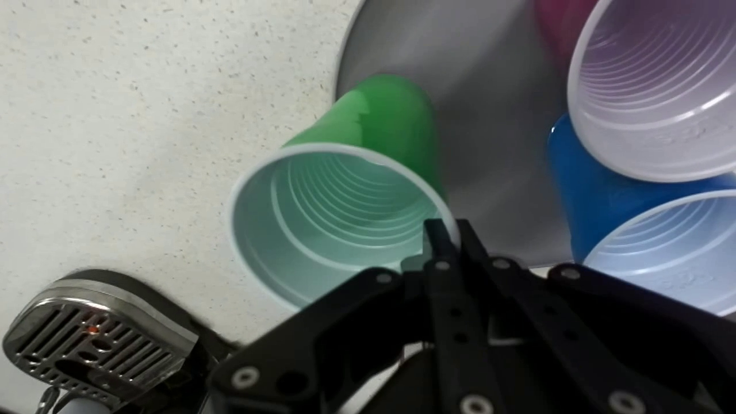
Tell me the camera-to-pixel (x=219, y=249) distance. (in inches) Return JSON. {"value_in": 14.8}
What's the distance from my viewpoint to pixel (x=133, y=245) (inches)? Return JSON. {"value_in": 15.0}
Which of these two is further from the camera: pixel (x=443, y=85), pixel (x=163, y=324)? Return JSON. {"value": "pixel (x=163, y=324)"}
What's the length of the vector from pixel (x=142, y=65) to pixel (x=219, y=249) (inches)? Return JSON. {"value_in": 6.6}
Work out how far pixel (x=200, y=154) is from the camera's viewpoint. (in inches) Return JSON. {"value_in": 12.4}
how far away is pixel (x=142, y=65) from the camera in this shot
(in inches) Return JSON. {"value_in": 10.8}
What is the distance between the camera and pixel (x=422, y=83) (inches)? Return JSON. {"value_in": 10.5}
